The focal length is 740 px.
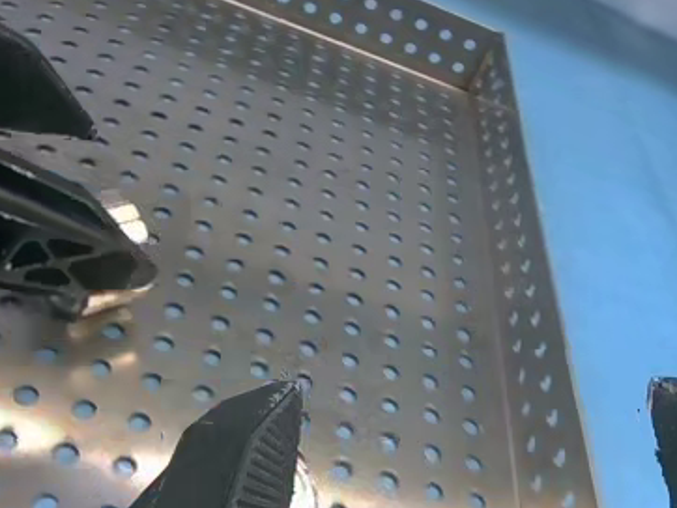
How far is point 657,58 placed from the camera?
627 mm

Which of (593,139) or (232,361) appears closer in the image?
(232,361)

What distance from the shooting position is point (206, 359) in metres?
0.226

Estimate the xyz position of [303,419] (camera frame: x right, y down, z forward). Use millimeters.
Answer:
(-11, 50, 223)

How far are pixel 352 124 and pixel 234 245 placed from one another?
11.5 cm

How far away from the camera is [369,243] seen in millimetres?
293

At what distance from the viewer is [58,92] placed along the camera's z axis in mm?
228

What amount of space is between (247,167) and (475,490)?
0.504 ft

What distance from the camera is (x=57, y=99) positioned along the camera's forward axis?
0.752ft

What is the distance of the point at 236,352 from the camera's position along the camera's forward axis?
23.0 centimetres

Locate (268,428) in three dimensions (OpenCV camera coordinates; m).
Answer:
(-0.008, 0.021, 0.087)

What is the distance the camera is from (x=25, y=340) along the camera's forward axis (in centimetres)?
20.5

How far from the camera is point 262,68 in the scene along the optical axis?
361 mm

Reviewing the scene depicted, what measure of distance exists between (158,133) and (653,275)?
0.247 m

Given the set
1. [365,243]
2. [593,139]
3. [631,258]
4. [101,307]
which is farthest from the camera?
[593,139]

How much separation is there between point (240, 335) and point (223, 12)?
21.3cm

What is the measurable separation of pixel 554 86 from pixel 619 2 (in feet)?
0.802

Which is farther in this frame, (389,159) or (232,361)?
(389,159)

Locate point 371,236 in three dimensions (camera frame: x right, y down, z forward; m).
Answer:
(0.013, -0.007, 0.298)

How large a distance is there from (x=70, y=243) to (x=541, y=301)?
0.529 ft

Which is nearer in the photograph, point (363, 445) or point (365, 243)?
point (363, 445)

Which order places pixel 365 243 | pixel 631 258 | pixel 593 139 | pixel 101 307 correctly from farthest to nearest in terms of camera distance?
pixel 593 139 > pixel 631 258 > pixel 365 243 > pixel 101 307

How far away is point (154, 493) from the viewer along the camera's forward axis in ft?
0.244
